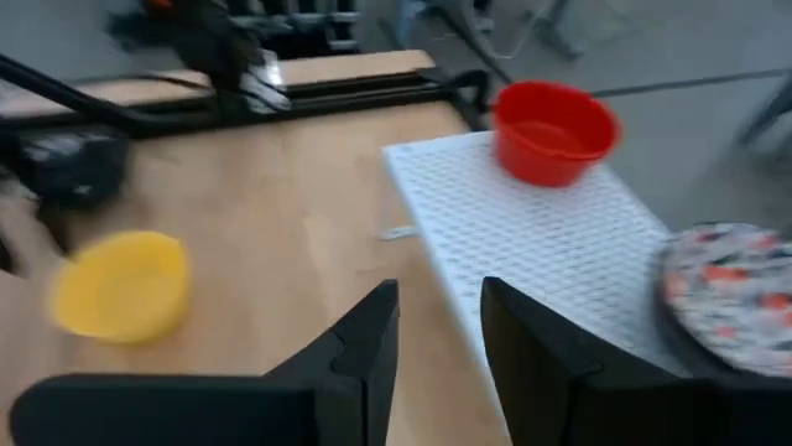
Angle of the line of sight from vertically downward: 41 deg
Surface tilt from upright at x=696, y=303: 81 deg
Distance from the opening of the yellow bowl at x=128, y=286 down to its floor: 0.039 m
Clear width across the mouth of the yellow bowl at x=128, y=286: 0.107 m
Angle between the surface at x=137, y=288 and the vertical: 86 deg
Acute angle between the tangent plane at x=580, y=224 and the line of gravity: 88 deg
